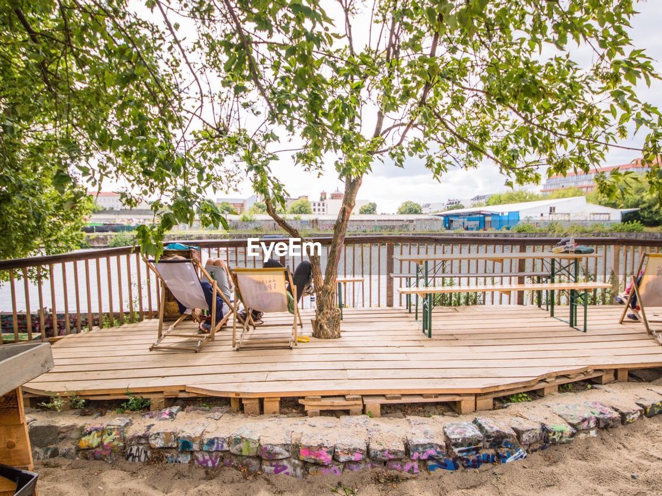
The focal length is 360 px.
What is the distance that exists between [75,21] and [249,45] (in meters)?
1.58

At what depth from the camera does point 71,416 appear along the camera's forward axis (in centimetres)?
259

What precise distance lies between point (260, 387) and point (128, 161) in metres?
1.77

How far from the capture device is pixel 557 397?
2.71 meters

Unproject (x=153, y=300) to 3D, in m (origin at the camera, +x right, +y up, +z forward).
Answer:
(-4.15, -1.24, 8.57)

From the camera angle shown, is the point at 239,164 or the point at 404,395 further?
the point at 239,164

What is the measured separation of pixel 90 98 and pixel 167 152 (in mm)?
1354

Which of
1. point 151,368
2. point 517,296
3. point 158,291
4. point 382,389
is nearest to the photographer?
point 382,389

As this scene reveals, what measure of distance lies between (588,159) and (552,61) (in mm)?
744

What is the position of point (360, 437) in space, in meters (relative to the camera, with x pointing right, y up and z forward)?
(0.19, -1.19, 2.25)

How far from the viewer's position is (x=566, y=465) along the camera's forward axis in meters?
2.16

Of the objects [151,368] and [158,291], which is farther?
[158,291]

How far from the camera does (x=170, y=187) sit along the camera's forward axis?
7.32ft

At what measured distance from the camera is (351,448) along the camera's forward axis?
217cm

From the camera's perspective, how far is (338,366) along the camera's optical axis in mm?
2967

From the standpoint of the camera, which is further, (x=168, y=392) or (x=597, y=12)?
(x=168, y=392)

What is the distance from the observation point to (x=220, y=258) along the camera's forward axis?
165 inches

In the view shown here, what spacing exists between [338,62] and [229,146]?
1.11 meters

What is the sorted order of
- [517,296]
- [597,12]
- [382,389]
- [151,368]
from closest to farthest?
1. [597,12]
2. [382,389]
3. [151,368]
4. [517,296]

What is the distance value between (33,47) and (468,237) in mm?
5222

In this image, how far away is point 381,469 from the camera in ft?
7.11

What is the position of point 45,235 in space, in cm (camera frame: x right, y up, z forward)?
(-475, 20, 616)

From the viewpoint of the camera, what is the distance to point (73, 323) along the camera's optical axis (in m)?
6.57
